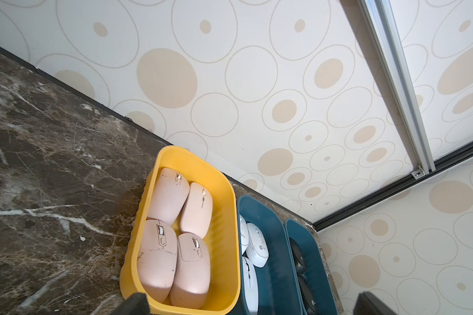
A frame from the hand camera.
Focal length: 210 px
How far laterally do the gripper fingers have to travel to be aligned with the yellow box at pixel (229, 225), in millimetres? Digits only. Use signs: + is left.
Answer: +39
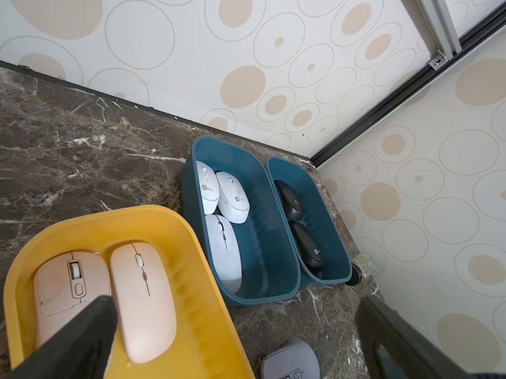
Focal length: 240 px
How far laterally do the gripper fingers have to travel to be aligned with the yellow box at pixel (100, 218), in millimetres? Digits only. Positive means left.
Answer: +126
